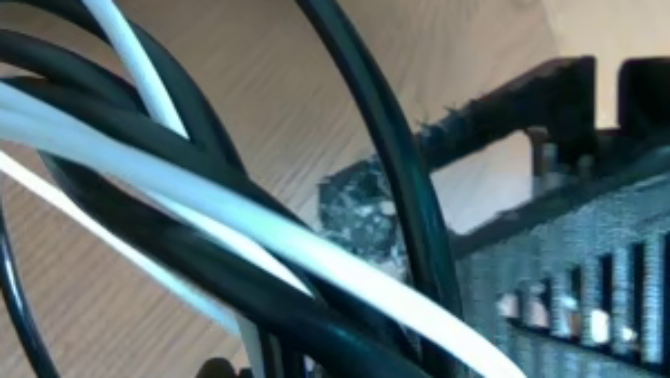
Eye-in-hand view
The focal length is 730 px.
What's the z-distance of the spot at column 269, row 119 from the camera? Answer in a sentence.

The spot at column 269, row 119 sits about 36.4 centimeters away.

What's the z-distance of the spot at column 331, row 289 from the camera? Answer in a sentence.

The spot at column 331, row 289 sits about 7.8 centimeters away.

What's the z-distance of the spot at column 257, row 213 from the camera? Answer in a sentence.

The spot at column 257, row 213 sits about 7.4 centimeters away.

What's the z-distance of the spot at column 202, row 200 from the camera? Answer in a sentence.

The spot at column 202, row 200 sits about 7.3 centimeters away.

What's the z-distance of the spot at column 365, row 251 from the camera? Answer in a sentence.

The spot at column 365, row 251 sits about 17.6 centimeters away.

